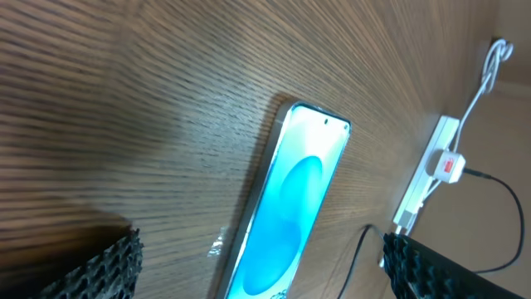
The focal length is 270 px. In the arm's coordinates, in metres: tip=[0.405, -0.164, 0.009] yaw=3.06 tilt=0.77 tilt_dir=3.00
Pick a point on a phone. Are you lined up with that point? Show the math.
Phone: pixel (310, 133)
Where the gripper would land, going straight down: (207, 198)
Offset right in the picture ≈ 0.061 m
Offset up in the picture ≈ 0.014 m
Picture right, in the arm's axes = (cos(yaw), sin(yaw)) = (cos(3.06), sin(3.06)) = (-0.997, 0.082)
Picture up, in the arm's axes = (-sin(yaw), cos(yaw)) = (-0.082, -0.997)
Move = offset right × picture right + offset up × picture up = 0.061 × (-0.997, 0.082) + 0.014 × (-0.082, -0.997) = (-0.062, -0.009) m
Target = tip + move = (0.405, -0.164) + (-0.062, -0.009) = (0.343, -0.173) m
Distance to move = √((-0.062)² + (-0.009)²) = 0.063 m
Lined up (within 0.02 m)? 0.063 ≥ 0.02, so no
